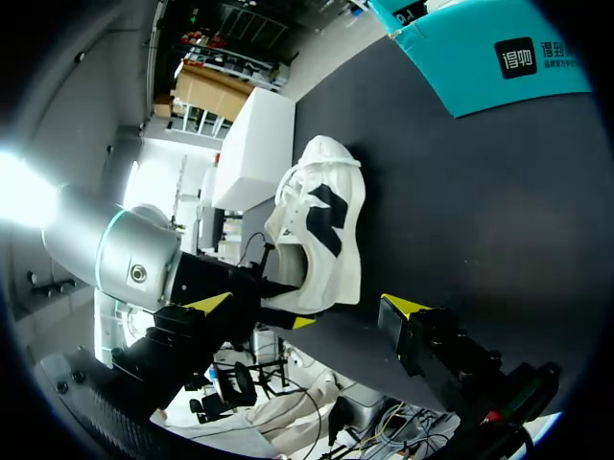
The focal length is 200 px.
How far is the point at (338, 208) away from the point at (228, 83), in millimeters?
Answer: ~3366 mm
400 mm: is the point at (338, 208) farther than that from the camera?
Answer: no
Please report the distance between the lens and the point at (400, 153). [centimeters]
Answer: Somewhere near 27.0 cm.
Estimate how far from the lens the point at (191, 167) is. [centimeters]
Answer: Somewhere near 403.5 cm.
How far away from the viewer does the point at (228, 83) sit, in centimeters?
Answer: The point at (228, 83) sits about 244.3 cm away.
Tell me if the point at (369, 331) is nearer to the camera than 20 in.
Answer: yes
